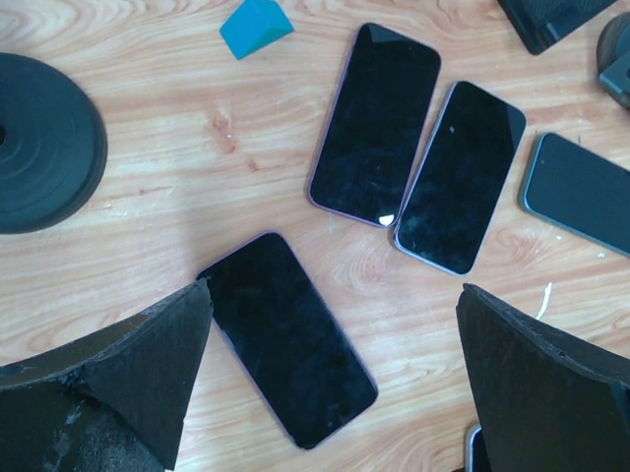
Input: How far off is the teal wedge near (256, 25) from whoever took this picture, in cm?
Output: 29.4 cm from the camera.
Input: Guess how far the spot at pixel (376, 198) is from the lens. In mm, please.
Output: 315 mm from the camera.
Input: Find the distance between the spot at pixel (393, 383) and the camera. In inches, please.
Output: Looks like 12.5 in.
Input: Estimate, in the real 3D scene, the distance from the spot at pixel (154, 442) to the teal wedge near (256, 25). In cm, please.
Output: 27.3 cm
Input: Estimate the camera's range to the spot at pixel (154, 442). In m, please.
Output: That's 0.103 m.
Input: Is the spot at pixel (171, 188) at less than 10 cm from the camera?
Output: no
